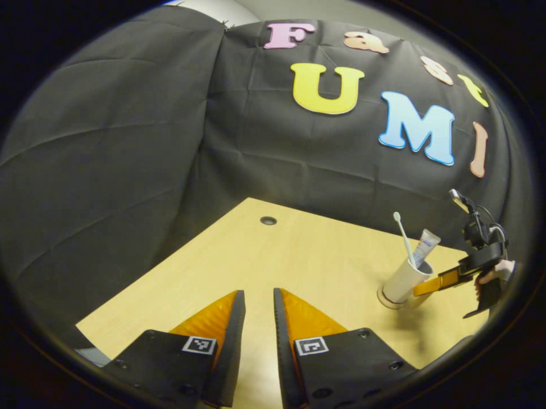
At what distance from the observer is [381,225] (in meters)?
0.809

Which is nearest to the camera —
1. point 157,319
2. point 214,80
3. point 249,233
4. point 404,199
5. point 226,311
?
point 226,311

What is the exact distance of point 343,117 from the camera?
75.2cm

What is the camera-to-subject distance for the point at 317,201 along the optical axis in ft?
2.935

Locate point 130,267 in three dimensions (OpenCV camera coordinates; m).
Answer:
(-0.777, 0.387, 0.715)

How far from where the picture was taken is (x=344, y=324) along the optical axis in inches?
10.95

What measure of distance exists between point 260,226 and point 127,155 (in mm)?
696

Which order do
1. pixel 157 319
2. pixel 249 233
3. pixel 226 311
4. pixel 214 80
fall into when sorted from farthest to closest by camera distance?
pixel 214 80 → pixel 249 233 → pixel 157 319 → pixel 226 311

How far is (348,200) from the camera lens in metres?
0.843

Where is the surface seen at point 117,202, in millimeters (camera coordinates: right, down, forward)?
(-707, -19, 608)

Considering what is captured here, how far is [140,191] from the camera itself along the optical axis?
72.2 cm

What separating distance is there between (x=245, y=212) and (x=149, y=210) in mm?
540

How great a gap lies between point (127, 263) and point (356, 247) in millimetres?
1095

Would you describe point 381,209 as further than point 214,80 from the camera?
No

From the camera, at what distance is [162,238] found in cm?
93.3

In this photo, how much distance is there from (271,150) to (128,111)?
0.751m

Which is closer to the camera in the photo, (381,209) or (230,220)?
(230,220)

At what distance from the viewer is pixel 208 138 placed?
1012 millimetres

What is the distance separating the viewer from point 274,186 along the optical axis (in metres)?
0.951

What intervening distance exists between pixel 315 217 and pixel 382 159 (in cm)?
46.4

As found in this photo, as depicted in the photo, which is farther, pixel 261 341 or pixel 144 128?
pixel 144 128

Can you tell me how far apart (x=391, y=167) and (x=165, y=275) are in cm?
99.1

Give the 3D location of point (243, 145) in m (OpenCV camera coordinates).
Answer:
(-0.162, -0.376, 0.953)
